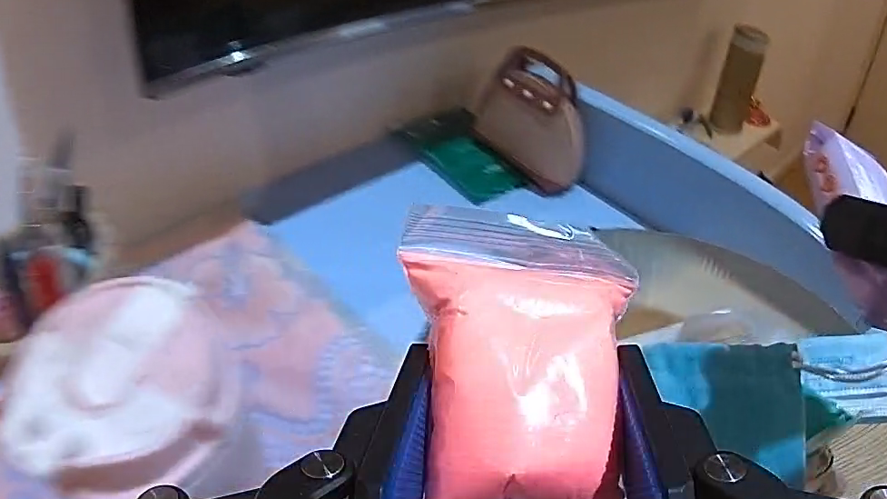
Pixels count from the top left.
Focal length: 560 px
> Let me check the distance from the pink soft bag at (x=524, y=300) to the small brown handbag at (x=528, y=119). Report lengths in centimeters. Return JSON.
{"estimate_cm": 36.7}
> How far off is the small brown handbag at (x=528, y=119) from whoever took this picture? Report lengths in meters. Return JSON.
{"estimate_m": 0.467}
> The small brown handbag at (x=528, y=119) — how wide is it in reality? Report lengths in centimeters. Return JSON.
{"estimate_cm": 10.6}
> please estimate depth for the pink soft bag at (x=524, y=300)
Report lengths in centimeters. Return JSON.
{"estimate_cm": 11.3}
